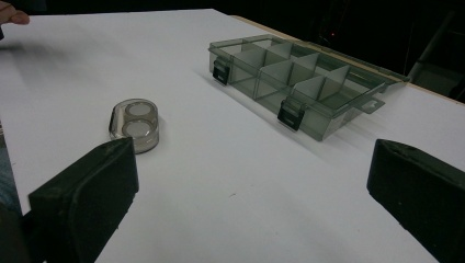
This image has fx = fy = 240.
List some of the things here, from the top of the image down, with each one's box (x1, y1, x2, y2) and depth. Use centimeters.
clear plastic container: [208, 35, 407, 140]; 27.5 cm
clear plastic container: [109, 99, 159, 153]; 21.4 cm

